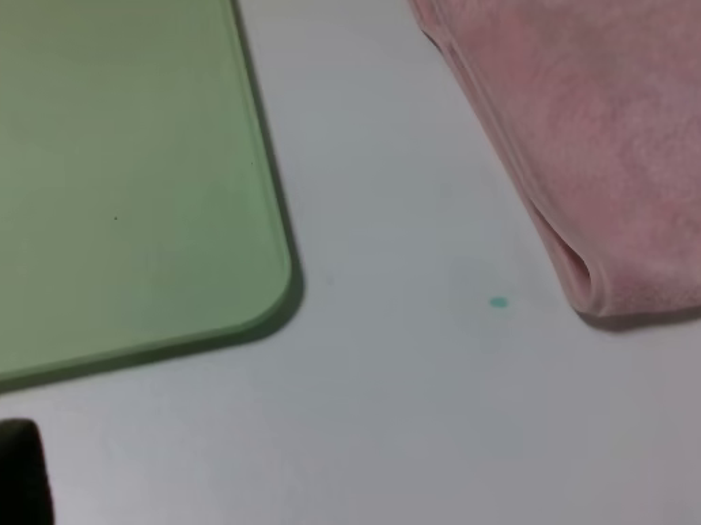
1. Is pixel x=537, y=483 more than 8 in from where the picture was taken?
yes
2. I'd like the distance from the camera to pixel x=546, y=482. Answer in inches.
Roughly 13.5 in from the viewpoint.
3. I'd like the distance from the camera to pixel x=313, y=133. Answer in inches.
Depth: 17.6 in.
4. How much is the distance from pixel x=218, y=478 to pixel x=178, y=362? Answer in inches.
Around 2.3 in.
